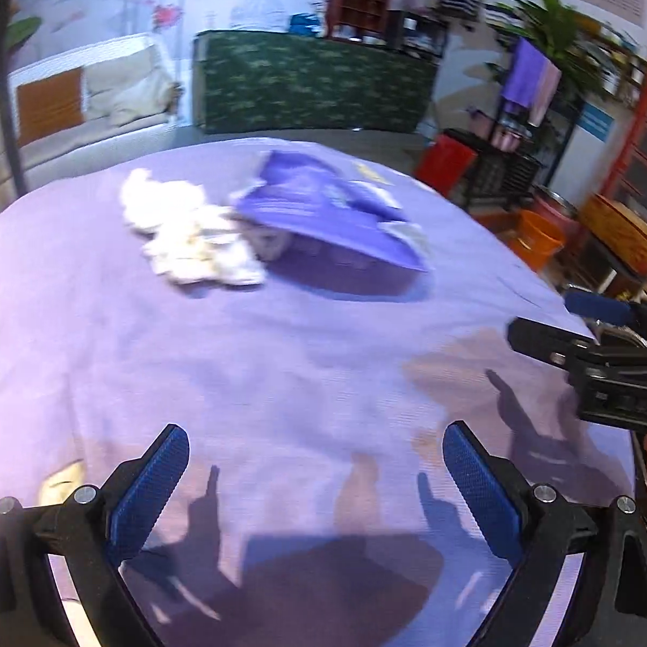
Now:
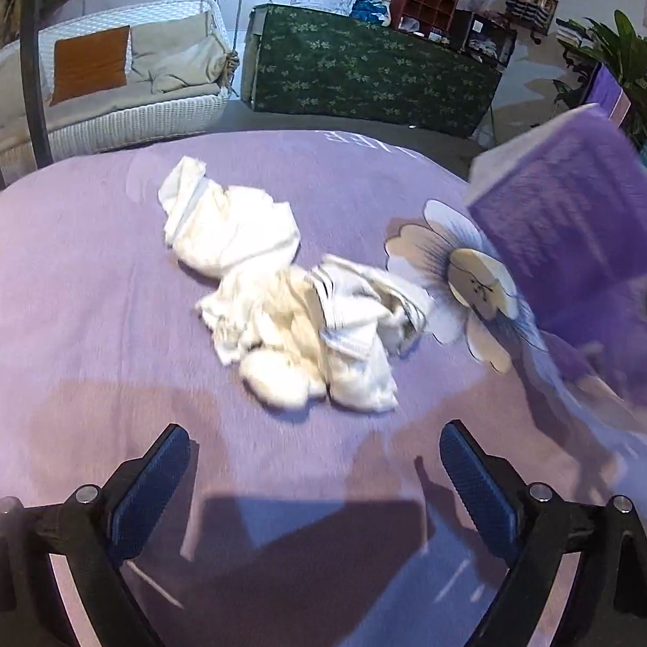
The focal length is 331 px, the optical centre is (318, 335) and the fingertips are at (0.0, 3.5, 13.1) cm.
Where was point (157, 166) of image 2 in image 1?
[124, 179]
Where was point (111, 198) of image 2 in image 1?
[86, 203]
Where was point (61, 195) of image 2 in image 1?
[48, 209]
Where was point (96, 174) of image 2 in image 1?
[74, 190]
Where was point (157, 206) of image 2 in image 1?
[128, 211]
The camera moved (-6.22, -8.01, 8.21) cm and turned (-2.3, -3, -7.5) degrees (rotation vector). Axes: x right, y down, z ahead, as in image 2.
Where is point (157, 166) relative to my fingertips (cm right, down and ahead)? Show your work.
Match in image 1: (124, 179)
Lens distortion: too large to triangulate
Depth ≈ 20.0 cm
Right of the camera ≈ -11.9 cm
Down from the camera ≈ -12.5 cm
From the fingertips = (right, down, depth) - fingertips = (-11.9, -12.5, 20.0) - (0.0, 3.5, 13.1) = (-11.9, -16.0, 6.9) cm
Between the fingers? no
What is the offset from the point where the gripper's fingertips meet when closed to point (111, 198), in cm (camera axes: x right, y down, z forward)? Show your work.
Match in image 1: (86, 203)
Lens distortion: too large to triangulate
Depth ≈ 17.8 cm
Right of the camera ≈ -14.1 cm
Down from the camera ≈ -9.3 cm
From the fingertips = (right, down, depth) - fingertips = (-14.1, -9.3, 17.8) - (0.0, 3.5, 13.1) = (-14.1, -12.8, 4.7) cm
Between the fingers? no
